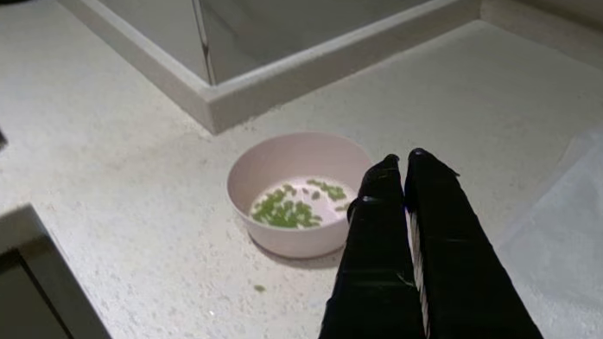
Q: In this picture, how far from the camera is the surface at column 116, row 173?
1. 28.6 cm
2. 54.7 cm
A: 2
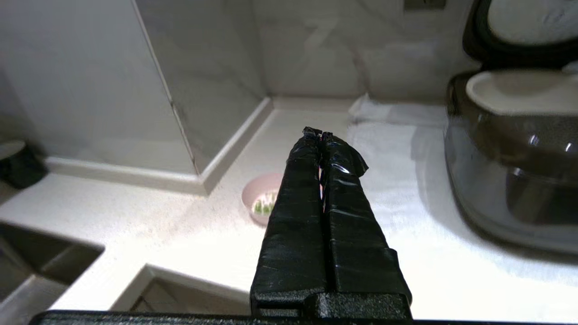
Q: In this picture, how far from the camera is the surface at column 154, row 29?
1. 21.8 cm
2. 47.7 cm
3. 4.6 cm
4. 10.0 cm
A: 2
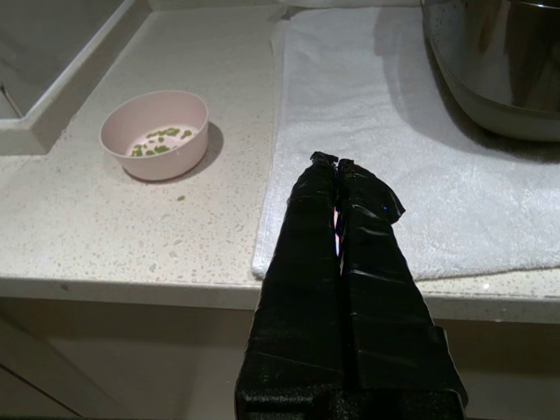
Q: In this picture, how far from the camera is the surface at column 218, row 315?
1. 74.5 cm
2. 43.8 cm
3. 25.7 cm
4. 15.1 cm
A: 2
